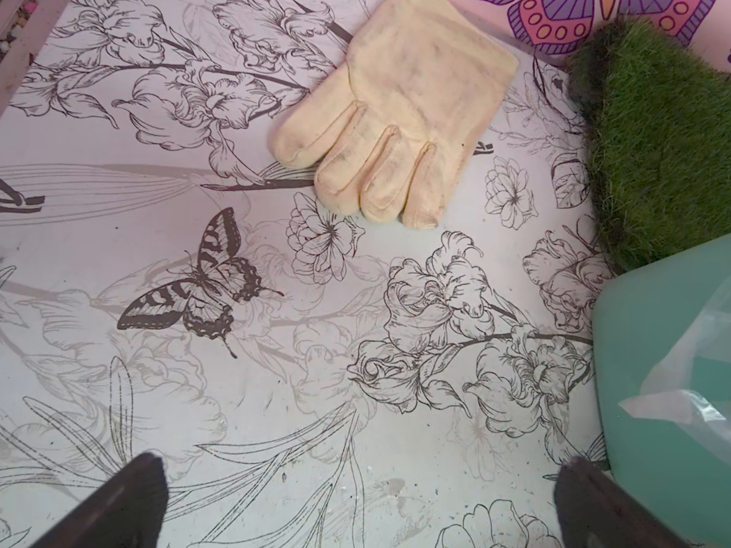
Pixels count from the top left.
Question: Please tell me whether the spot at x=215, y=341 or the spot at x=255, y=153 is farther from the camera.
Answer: the spot at x=255, y=153

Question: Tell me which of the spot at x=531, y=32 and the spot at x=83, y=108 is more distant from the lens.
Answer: the spot at x=531, y=32

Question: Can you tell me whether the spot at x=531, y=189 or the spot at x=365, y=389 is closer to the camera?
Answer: the spot at x=365, y=389

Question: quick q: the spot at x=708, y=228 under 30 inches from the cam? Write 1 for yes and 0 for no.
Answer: 1

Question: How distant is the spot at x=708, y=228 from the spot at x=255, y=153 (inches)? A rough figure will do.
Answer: 17 inches

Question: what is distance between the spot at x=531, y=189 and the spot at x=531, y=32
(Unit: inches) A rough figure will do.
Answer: 8 inches

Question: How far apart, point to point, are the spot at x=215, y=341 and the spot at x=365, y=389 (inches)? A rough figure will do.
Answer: 4 inches

